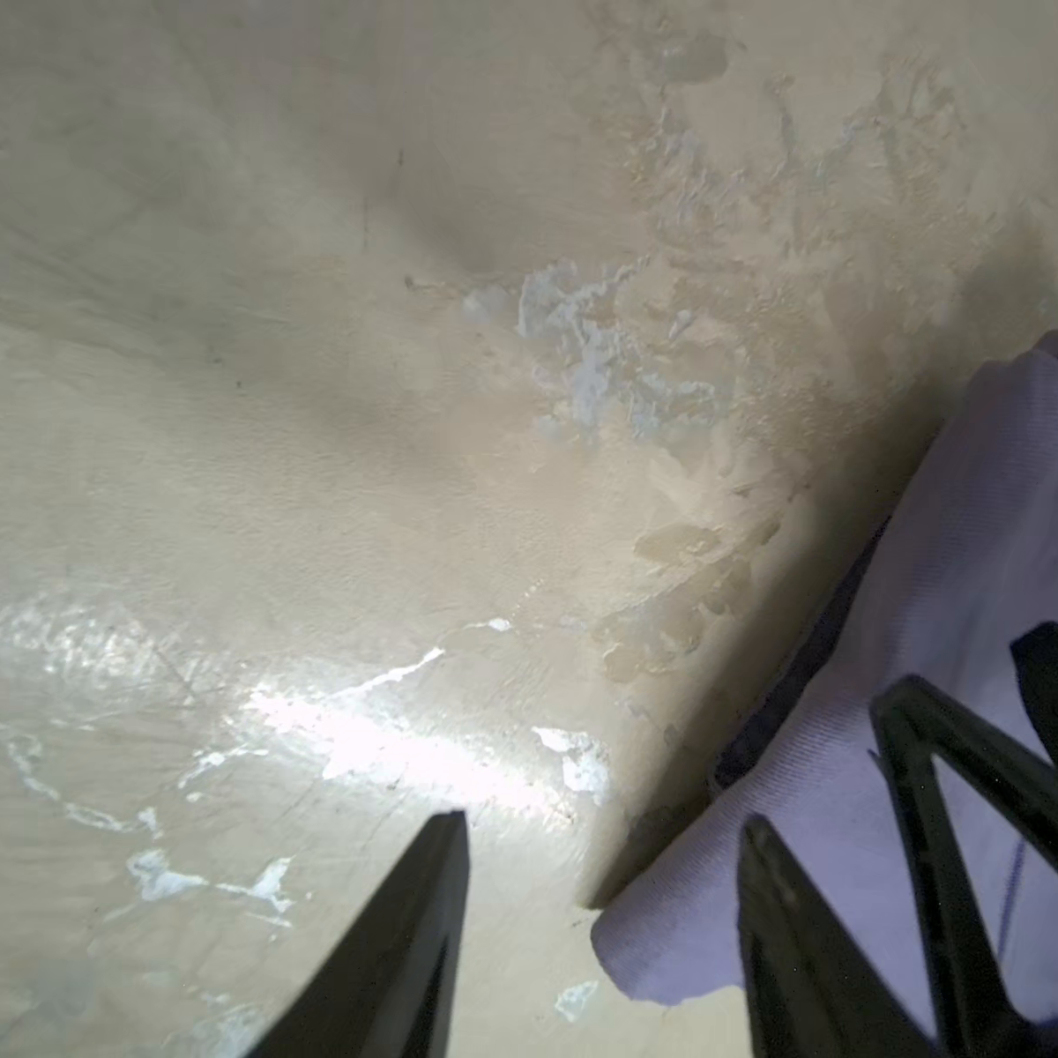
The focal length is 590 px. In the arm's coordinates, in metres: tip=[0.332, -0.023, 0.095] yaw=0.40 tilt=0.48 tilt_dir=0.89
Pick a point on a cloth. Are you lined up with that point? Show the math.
Cloth: at (1027, 534)
Going straight down, the gripper lands at: (492, 644)
Error right in the picture ≈ 0.154 m
Error up in the picture ≈ 0.022 m
Picture right, in the arm's axes = (cos(yaw), sin(yaw)) = (cos(0.40), sin(0.40)) = (0.921, 0.389)
Picture up, in the arm's axes = (-sin(yaw), cos(yaw)) = (-0.389, 0.921)
Move = error right × picture right + error up × picture up = 0.154 × (0.921, 0.389) + 0.022 × (-0.389, 0.921) = (0.133, 0.080) m
Target = tip + move = (0.332, -0.023) + (0.133, 0.080) = (0.465, 0.057) m
Length of the move = √(0.133² + 0.080²) = 0.155 m
Lined up (within 0.02 m)? 0.155 ≥ 0.02, so no
